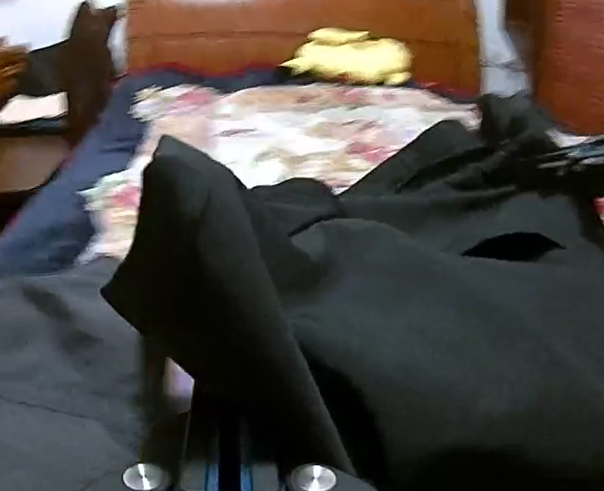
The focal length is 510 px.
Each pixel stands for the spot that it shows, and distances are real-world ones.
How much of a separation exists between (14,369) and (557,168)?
1.152ft

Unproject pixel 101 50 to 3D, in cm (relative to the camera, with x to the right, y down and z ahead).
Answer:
(-55.9, -56.6, 132.2)

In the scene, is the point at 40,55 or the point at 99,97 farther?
the point at 40,55

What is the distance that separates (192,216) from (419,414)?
0.237 ft

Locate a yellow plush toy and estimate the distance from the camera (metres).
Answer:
[348, 56], 1.701 metres

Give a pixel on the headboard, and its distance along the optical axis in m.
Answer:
[303,15], 1.804 m

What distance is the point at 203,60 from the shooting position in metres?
1.774

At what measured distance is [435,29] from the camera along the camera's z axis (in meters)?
1.915

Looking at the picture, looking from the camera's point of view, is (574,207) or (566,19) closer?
(574,207)

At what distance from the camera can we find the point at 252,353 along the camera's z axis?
0.096m

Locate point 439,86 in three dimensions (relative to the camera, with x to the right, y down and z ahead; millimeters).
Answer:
(539, -603, 1872)

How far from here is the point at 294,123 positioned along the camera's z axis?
1.318 metres

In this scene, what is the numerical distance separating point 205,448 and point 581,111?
1.819 metres

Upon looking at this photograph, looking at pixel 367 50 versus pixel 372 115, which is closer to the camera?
pixel 372 115

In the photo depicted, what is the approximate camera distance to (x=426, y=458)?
116 mm

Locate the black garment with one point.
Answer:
[452,351]

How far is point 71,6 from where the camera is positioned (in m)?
1.708

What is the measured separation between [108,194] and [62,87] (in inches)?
21.74

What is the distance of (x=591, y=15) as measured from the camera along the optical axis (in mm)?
1407

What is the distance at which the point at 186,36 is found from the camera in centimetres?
175.1
